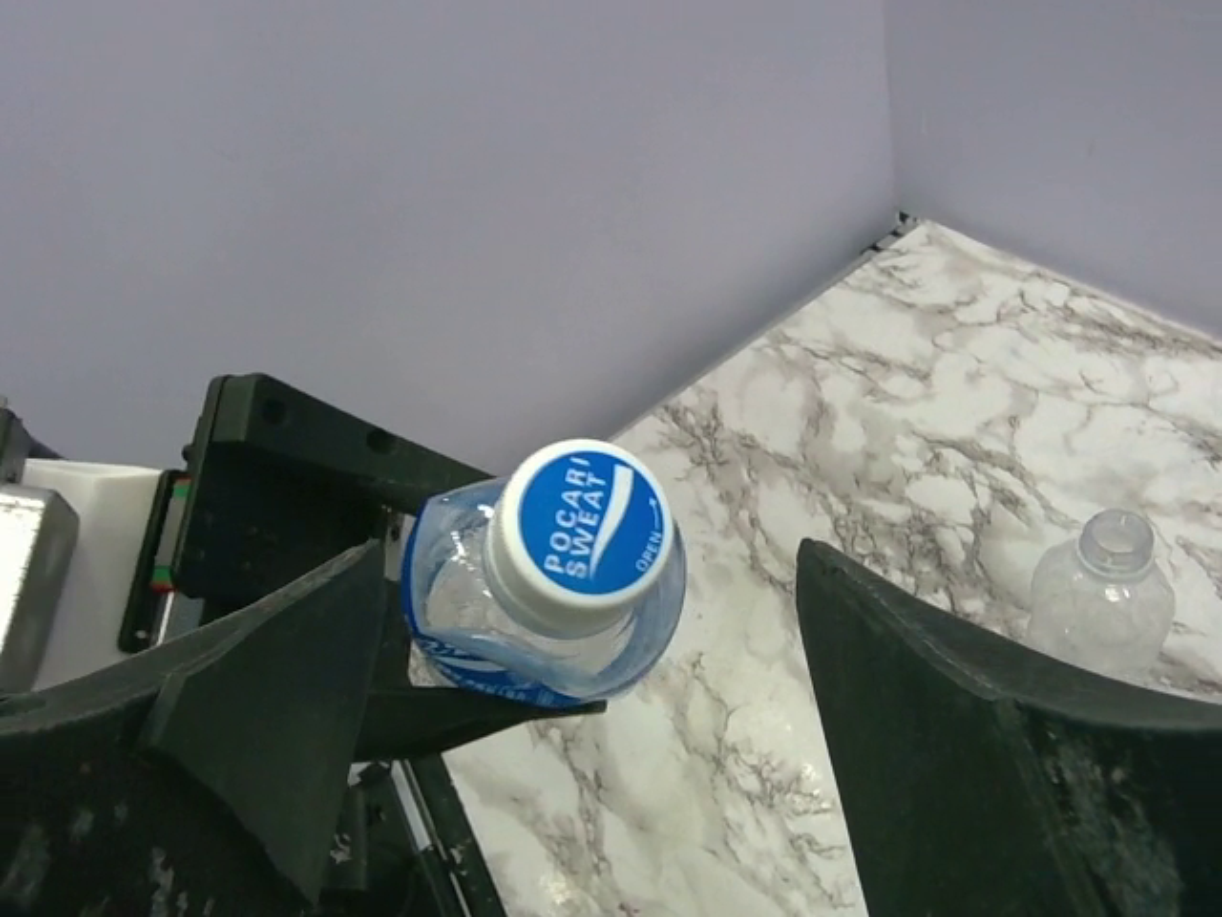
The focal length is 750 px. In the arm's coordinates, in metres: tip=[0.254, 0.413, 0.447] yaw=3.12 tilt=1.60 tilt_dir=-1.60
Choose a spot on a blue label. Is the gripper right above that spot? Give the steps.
Blue label: at (592, 511)
Going straight down, the gripper lands at: (587, 562)
Gap right in the image ≈ 0.007 m
Gap up in the image ≈ -0.001 m
Image right, in the arm's axes = (cos(yaw), sin(yaw)) = (cos(3.12), sin(3.12)) = (-1.000, 0.022)
Image up, in the arm's axes = (-sin(yaw), cos(yaw)) = (-0.022, -1.000)
Move = gap right × image right + gap up × image up = 0.007 × (-1.000, 0.022) + (-0.001) × (-0.022, -1.000) = (-0.007, 0.001) m
Target = tip + move = (0.254, 0.413) + (-0.007, 0.001) = (0.247, 0.414) m
Length of the move = √((-0.007)² + 0.001²) = 0.007 m
Lined up (within 0.02 m)? 0.007 < 0.02, so yes
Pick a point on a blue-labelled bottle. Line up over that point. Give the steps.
Blue-labelled bottle: at (545, 574)
Going straight down, the gripper lands at: (587, 562)
Gap right in the image ≈ -0.002 m
Gap up in the image ≈ -0.012 m
Image right, in the arm's axes = (cos(yaw), sin(yaw)) = (cos(3.12), sin(3.12)) = (-1.000, 0.022)
Image up, in the arm's axes = (-sin(yaw), cos(yaw)) = (-0.022, -1.000)
Move = gap right × image right + gap up × image up = -0.002 × (-1.000, 0.022) + (-0.012) × (-0.022, -1.000) = (0.002, 0.012) m
Target = tip + move = (0.254, 0.413) + (0.002, 0.012) = (0.256, 0.425) m
Length of the move = √(0.002² + 0.012²) = 0.012 m
Lined up before moving (within 0.02 m)? 0.012 < 0.02, so yes
